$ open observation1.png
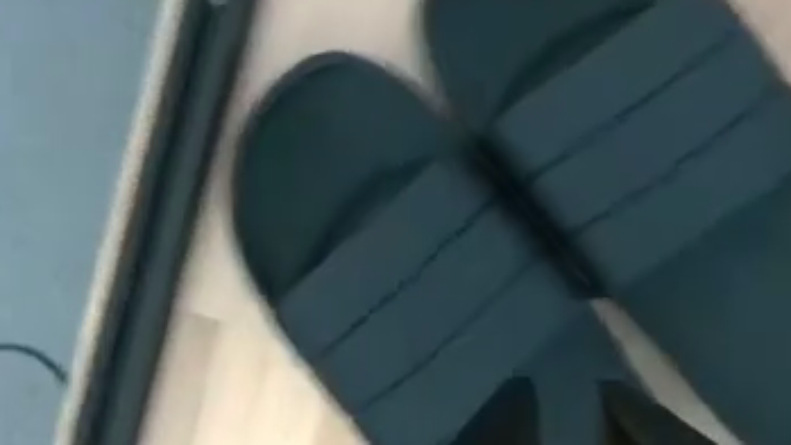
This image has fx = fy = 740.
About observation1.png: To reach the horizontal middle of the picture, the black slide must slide left.
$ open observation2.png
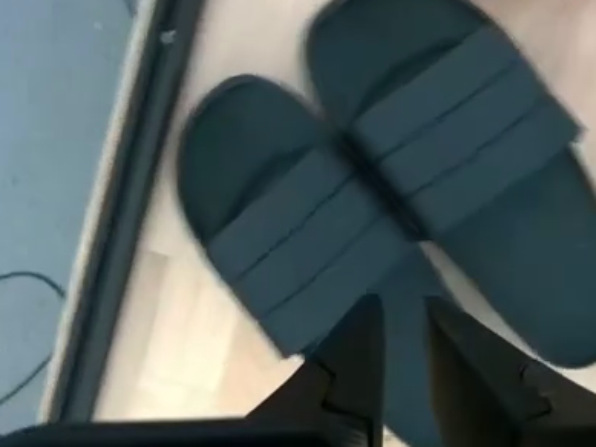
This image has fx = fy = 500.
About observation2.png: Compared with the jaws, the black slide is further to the right in the image.
